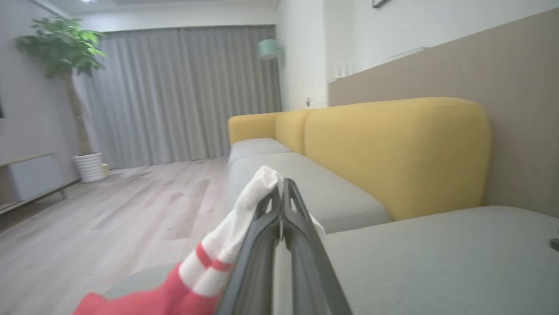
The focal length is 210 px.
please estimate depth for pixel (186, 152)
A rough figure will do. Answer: 12 feet.
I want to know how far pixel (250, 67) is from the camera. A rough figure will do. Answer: 12 feet.
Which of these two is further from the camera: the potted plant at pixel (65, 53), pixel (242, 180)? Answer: The potted plant at pixel (65, 53).
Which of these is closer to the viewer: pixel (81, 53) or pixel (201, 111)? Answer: Pixel (81, 53).
